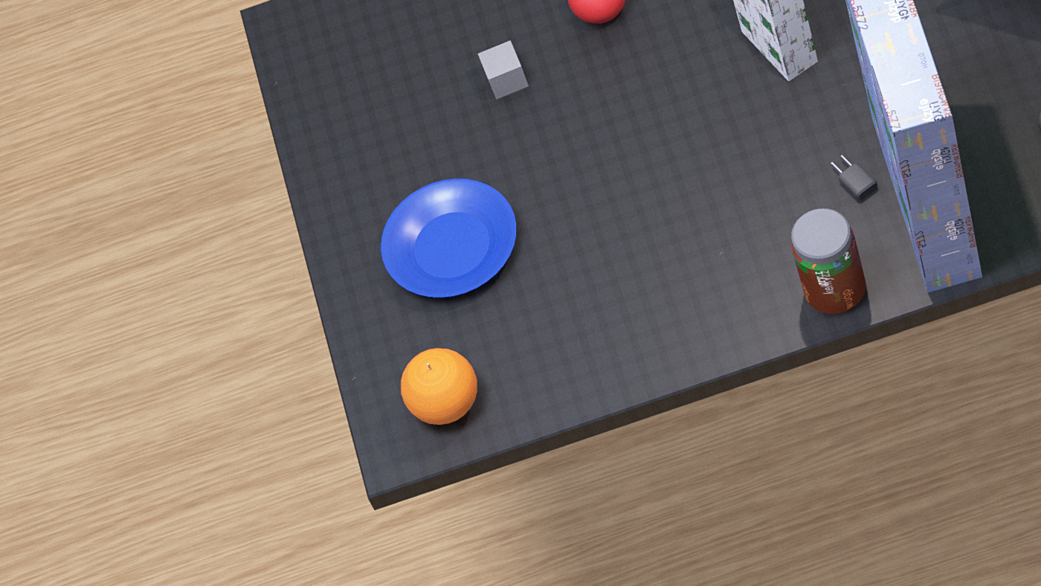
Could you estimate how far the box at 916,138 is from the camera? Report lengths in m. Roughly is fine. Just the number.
3.0
